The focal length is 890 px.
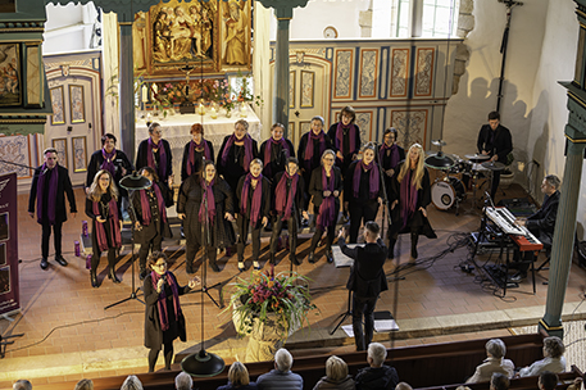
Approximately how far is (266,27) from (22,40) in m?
6.33

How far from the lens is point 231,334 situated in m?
10.8

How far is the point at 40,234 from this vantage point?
13.2 meters

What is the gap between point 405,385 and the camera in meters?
7.66

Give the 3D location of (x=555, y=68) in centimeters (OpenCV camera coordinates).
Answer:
(422, -203, 1459)

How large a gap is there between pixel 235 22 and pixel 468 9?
4.13 metres

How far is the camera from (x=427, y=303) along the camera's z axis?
11.7 metres

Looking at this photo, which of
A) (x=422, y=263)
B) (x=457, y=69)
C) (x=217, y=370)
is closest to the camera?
(x=217, y=370)

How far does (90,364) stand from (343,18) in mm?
9621

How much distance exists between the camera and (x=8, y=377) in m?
9.82

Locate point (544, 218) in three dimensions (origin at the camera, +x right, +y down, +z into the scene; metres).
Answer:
(3.43, 0.32, 12.42)

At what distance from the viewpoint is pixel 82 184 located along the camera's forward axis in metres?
15.1

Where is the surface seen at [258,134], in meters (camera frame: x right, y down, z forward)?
(-0.54, -0.95, 13.89)

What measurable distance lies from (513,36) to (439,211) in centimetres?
330

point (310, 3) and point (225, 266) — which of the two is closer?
point (225, 266)

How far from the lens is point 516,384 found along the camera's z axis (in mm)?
8665

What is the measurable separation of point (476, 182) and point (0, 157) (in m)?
7.75

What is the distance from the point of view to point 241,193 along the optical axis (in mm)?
11778

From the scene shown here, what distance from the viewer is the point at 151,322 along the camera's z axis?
9388mm

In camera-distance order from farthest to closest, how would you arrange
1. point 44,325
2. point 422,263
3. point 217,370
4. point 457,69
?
point 457,69 > point 422,263 > point 44,325 > point 217,370

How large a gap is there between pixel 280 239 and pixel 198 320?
2259 mm

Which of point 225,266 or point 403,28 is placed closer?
point 225,266
